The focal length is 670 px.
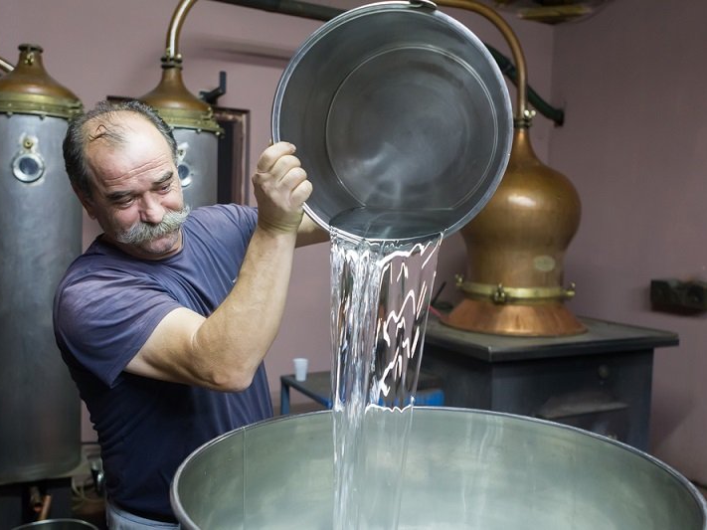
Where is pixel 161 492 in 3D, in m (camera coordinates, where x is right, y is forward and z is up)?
(-0.31, 1.09, -0.37)

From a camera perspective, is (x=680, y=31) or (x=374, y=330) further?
(x=680, y=31)

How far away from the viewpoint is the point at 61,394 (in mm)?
1873

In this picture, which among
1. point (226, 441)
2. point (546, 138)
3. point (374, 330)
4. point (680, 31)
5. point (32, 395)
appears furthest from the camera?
point (546, 138)

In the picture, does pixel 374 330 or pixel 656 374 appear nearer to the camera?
pixel 374 330

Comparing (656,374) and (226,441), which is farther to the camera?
(656,374)

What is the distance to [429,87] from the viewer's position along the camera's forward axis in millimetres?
1015

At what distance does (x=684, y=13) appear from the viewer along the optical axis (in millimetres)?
2436

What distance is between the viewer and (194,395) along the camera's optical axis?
1091 mm

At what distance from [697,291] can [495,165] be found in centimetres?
175

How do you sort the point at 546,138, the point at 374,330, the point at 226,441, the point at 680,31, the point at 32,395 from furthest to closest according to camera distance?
the point at 546,138 → the point at 680,31 → the point at 32,395 → the point at 374,330 → the point at 226,441

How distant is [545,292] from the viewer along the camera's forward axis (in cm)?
197

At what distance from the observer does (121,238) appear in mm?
1101

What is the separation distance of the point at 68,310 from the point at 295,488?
442 millimetres

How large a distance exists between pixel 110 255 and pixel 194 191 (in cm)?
84

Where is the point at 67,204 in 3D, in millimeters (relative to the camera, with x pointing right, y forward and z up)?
(-793, 1845, 168)

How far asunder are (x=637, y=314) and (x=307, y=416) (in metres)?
2.09

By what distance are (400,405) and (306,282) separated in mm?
1627

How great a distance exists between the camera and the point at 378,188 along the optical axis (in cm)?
109

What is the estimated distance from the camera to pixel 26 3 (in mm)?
2099

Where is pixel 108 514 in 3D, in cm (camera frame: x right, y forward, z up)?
(-43, 118, -44)

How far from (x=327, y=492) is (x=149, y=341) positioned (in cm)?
33

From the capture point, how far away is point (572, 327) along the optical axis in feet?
6.43
